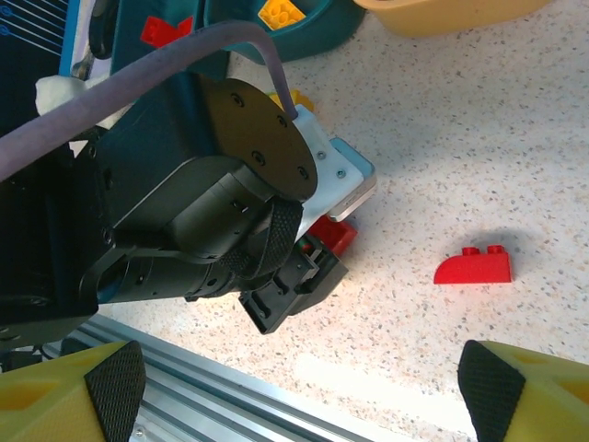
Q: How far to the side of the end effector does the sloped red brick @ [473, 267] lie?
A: Something like 11.5 cm right.
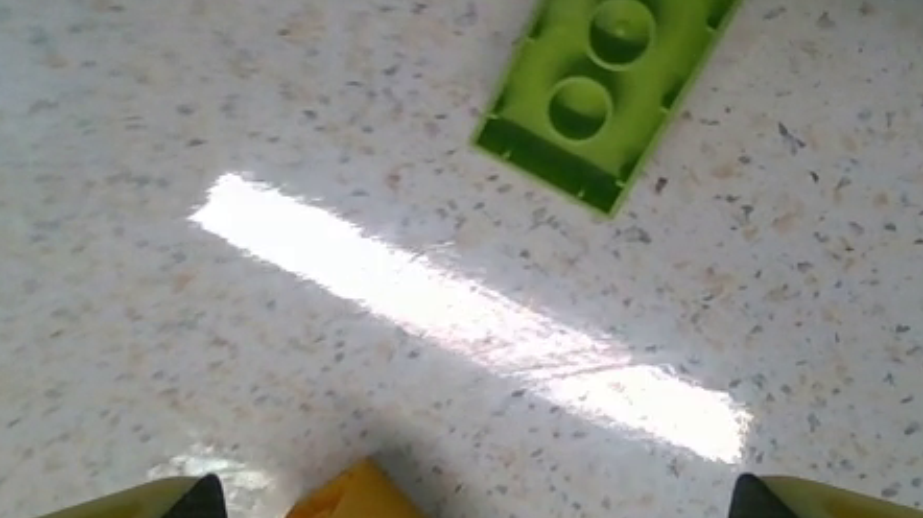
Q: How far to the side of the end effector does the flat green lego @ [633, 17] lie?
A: Something like 2.9 cm right.
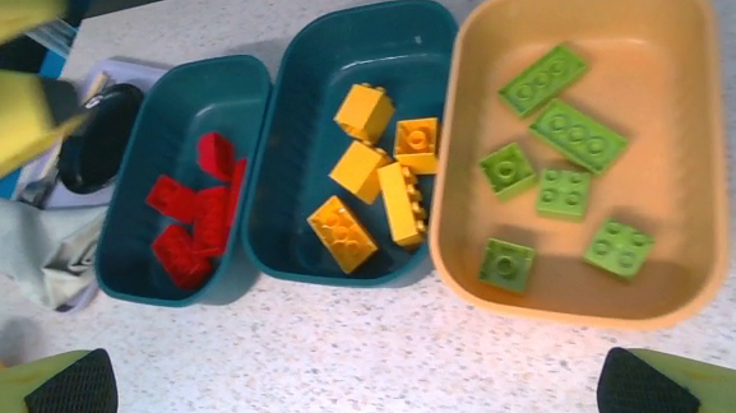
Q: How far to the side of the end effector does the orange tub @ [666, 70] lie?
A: Something like 23.1 cm right.
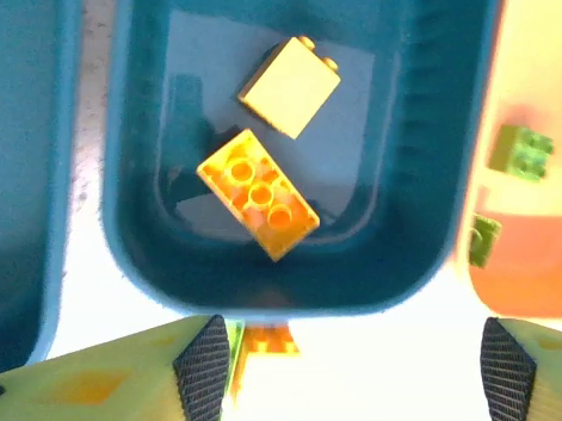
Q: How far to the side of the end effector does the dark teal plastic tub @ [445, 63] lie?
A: Something like 4.8 cm right.
